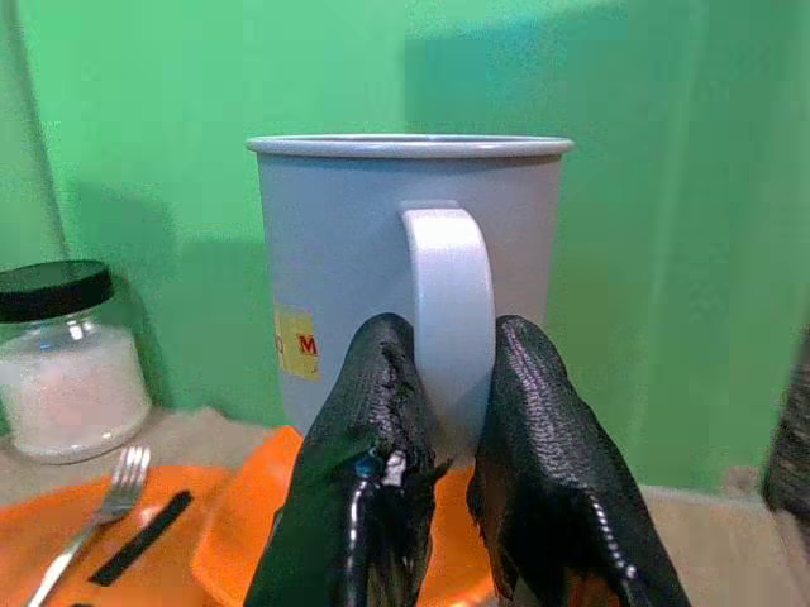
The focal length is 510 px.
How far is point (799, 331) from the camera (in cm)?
28.9
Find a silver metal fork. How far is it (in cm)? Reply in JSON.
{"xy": [128, 479], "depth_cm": 37.3}
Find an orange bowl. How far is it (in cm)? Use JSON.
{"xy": [237, 527], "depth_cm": 28.7}
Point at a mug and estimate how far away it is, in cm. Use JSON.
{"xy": [425, 228], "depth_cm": 8.7}
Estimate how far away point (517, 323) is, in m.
0.09
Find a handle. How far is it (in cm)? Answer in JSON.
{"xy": [453, 328], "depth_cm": 7.7}
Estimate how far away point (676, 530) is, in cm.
33.2
